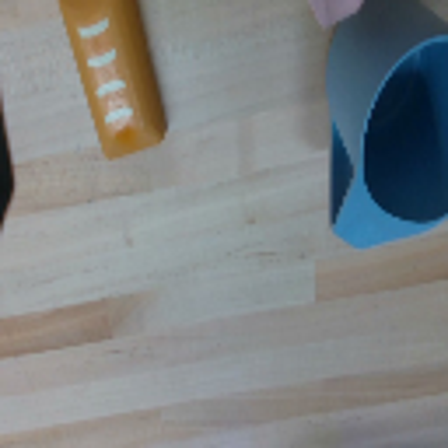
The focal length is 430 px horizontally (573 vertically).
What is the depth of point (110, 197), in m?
0.35
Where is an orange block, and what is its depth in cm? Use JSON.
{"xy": [113, 71], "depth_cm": 29.1}
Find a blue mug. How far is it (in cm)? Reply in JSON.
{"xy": [393, 148], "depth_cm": 30.6}
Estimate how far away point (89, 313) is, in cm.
39.6
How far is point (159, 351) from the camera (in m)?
0.41
